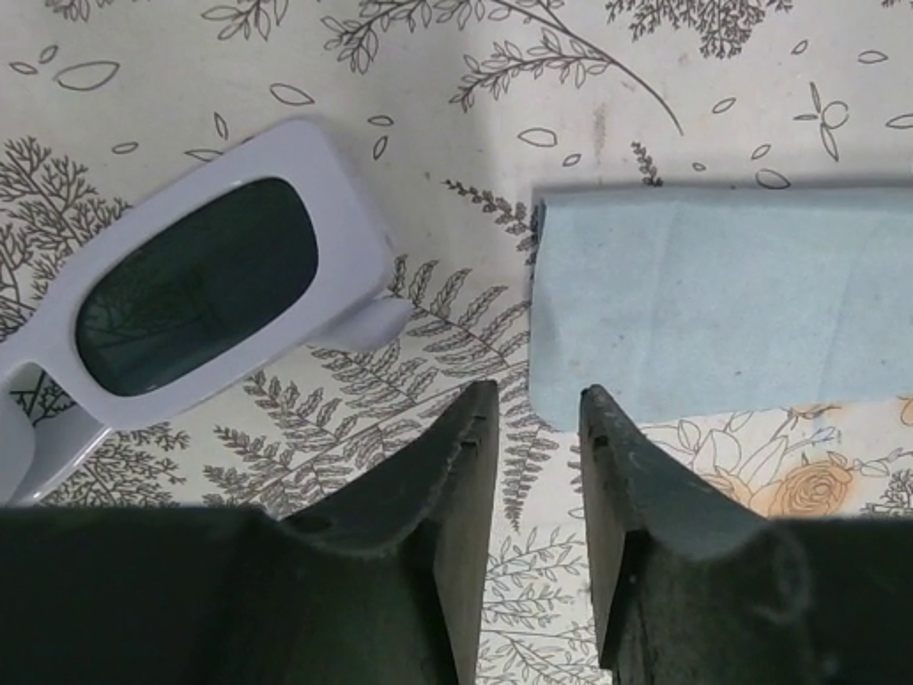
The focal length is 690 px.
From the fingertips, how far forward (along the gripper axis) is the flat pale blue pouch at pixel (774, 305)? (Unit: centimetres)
Roughly 3.9 cm
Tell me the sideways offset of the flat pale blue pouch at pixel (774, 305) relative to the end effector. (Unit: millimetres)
Right 63 mm
